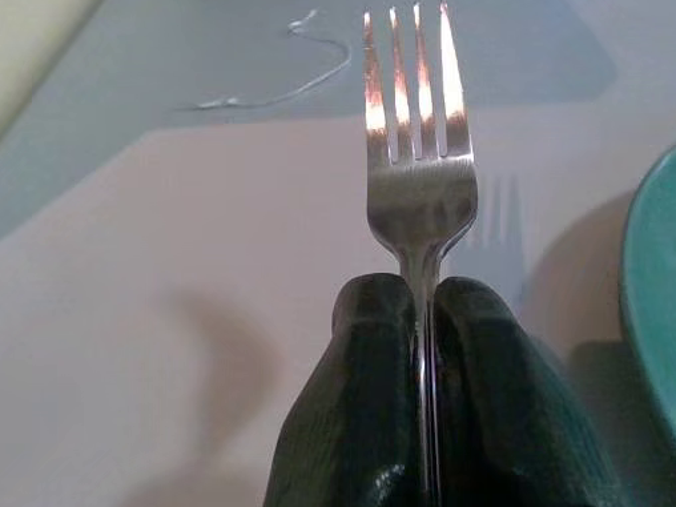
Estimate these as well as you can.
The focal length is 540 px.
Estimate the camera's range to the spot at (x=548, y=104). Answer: 24.4 centimetres
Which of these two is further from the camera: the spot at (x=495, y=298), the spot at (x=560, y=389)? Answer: the spot at (x=495, y=298)
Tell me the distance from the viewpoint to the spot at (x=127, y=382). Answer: 16.8 centimetres
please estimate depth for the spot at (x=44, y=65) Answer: 32.6 centimetres
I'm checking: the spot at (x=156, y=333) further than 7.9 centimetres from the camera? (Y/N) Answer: Y
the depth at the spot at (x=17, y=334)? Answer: 19.0 centimetres
